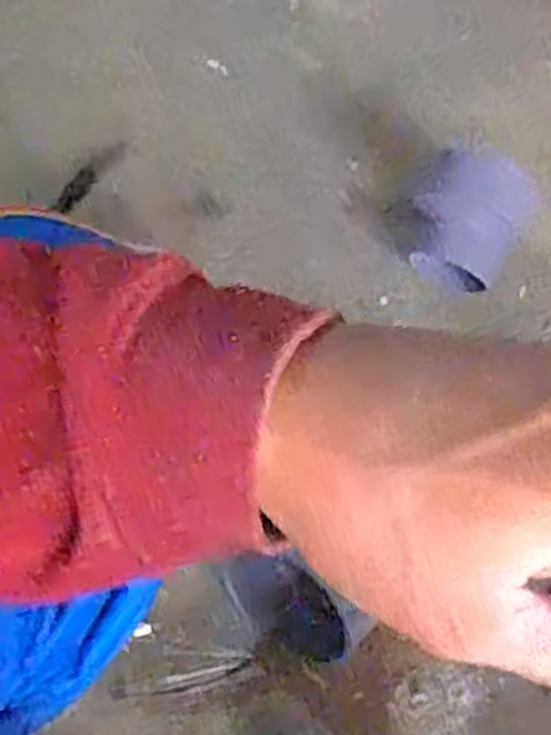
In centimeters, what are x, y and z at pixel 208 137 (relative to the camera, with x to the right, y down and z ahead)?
(-6.5, -23.6, 101.8)

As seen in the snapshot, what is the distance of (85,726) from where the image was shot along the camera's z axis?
1.861ft

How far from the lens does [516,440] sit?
0.602 ft

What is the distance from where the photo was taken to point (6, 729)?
1.063 ft

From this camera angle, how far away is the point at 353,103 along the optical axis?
0.895 m

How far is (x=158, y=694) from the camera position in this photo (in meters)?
0.578

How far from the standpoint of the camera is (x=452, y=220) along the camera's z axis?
728mm

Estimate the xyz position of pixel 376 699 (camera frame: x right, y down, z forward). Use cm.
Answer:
(6.6, 21.7, 56.8)

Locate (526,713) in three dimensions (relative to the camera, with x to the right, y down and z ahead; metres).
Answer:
(0.161, 0.221, 0.546)

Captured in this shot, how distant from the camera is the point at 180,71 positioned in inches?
36.73

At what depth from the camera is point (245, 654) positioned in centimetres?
58.6

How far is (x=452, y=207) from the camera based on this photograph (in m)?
0.729
